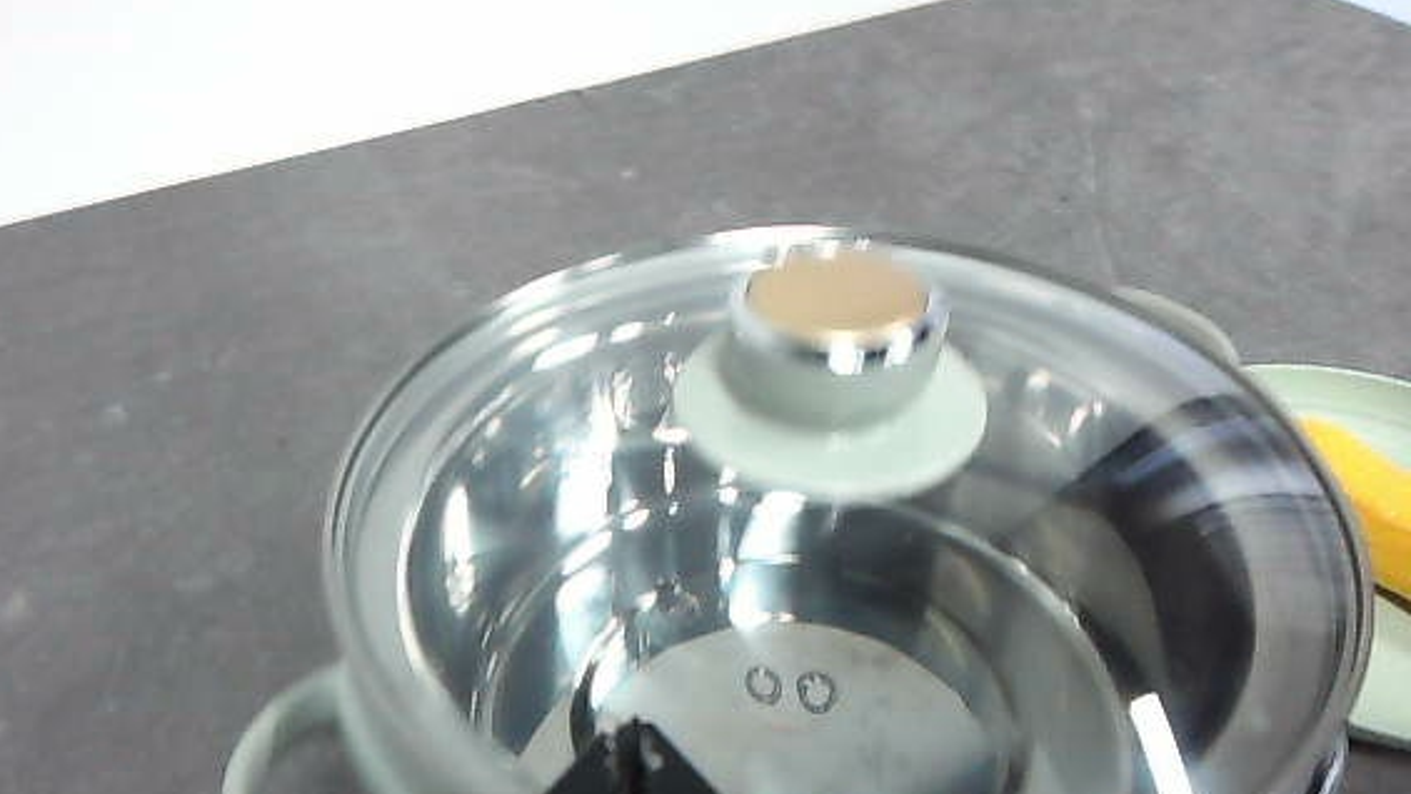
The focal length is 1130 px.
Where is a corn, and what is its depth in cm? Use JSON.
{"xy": [1374, 483], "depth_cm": 42.8}
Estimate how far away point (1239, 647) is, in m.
0.270
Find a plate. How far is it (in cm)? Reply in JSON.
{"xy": [1369, 405], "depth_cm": 49.2}
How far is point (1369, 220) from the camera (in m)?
0.637
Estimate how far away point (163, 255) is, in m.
0.659
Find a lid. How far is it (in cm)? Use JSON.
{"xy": [970, 570], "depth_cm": 37.7}
